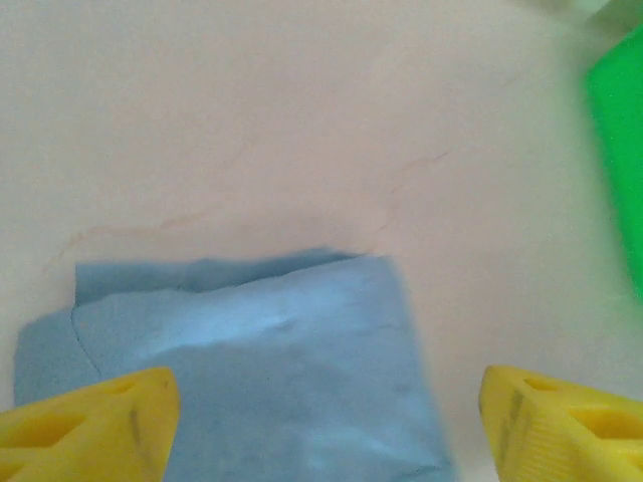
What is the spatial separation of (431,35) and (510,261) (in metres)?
0.230

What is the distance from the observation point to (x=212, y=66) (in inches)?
10.70

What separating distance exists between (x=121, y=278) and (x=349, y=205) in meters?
0.160

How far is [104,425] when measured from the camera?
0.218ft

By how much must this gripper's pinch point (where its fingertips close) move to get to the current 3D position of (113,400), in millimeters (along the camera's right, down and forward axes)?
(-42, -4, -19)

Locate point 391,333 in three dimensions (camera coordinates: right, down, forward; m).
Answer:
(0.043, 0.058, 0.247)

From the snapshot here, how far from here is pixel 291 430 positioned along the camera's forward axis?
8.29 inches

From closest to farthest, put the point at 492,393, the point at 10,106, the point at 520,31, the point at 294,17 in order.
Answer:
the point at 492,393
the point at 10,106
the point at 294,17
the point at 520,31

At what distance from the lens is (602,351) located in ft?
1.278

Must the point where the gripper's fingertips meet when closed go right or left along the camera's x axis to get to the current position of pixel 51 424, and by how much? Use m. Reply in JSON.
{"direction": "left", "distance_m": 0.051}

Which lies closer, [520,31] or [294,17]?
[294,17]

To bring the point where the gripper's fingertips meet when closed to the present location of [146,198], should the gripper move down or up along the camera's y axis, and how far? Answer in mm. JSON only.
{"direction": "up", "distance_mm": 60}

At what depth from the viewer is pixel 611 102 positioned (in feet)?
1.499

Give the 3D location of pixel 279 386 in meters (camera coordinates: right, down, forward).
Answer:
(-0.023, 0.080, 0.216)

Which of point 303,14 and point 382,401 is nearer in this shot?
point 382,401

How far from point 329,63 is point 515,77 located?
0.784 ft

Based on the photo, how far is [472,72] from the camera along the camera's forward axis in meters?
0.398

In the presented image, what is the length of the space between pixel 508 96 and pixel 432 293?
0.813 feet

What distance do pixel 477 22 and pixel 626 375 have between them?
0.399 m

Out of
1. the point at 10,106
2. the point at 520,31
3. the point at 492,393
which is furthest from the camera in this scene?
the point at 520,31

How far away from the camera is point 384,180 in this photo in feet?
1.034

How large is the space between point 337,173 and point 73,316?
0.626ft

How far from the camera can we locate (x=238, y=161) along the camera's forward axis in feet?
0.868

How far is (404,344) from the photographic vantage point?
0.250m

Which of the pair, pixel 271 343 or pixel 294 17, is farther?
pixel 294 17

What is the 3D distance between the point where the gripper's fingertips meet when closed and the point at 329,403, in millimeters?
141

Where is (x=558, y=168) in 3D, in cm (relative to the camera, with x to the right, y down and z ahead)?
(25.8, -7.9, 42.7)
